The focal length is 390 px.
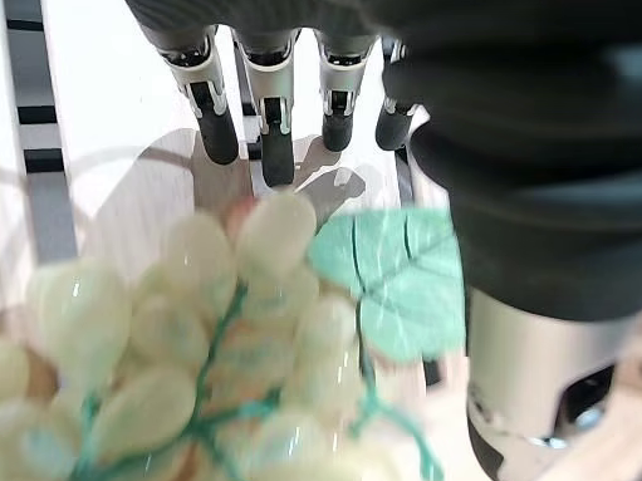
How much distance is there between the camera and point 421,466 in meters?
0.136

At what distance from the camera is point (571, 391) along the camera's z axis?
0.068m

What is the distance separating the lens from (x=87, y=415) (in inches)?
3.04

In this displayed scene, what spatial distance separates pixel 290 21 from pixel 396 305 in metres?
0.104

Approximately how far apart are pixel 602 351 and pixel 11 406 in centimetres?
10.6

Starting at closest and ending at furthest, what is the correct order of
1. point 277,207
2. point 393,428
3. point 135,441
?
point 135,441
point 277,207
point 393,428

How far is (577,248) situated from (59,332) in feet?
0.306

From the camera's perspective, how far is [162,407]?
81 mm

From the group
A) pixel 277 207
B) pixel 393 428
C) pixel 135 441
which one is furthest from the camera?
pixel 393 428

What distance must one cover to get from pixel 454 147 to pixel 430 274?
105mm

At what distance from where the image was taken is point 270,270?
105 millimetres

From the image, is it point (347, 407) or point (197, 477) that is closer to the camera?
point (197, 477)

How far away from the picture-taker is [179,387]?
8.4cm

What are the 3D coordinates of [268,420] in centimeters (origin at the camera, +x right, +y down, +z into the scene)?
(-1.2, 4.0, 8.7)

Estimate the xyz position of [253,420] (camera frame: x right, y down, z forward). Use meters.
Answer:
(-0.015, 0.040, 0.087)

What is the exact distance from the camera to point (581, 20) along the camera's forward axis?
41 millimetres

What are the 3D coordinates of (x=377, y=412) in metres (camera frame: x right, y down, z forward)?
(0.021, 0.065, 0.149)

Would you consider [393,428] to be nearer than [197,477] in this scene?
No

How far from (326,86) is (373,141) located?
34mm

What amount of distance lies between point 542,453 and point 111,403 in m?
0.086

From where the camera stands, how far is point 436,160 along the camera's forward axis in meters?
0.060

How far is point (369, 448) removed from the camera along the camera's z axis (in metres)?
0.136

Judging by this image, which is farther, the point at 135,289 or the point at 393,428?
the point at 393,428
